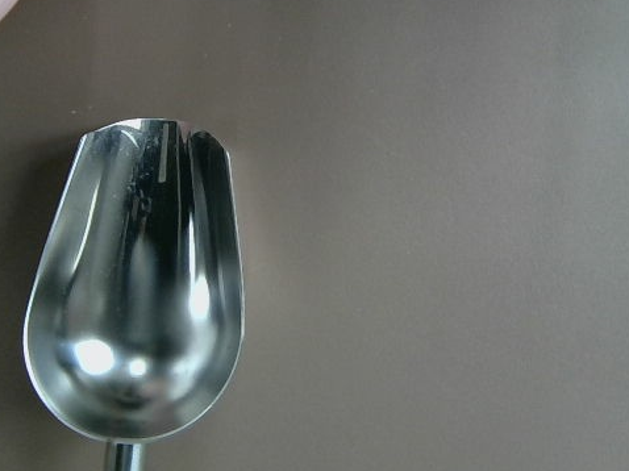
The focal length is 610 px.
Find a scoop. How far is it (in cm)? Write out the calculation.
Location: (134, 319)
Edge pixels: (102, 439), (191, 127)
Size in pixels = √((191 - 102)² + (439 - 127)²) = 324 px
Actual size ≈ 15.1 cm
Distance = focal length × actual size / size in pixels = 610 × 15.1 / 324 = 28.4 cm
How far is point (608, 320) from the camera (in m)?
0.34
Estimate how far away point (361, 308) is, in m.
0.33
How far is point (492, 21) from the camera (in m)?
0.32
